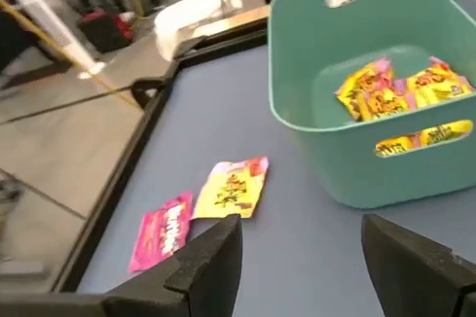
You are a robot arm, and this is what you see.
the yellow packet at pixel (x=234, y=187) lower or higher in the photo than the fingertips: Higher
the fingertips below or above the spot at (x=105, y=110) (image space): Below
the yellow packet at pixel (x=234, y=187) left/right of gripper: Left
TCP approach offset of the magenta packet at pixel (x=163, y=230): 212 millimeters
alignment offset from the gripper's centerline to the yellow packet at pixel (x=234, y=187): 58 millimeters to the left / 72 millimeters down
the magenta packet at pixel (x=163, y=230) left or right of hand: Left
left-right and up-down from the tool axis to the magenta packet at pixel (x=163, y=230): 138 millimeters to the left / 119 millimeters down
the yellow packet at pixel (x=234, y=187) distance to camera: 347 millimeters
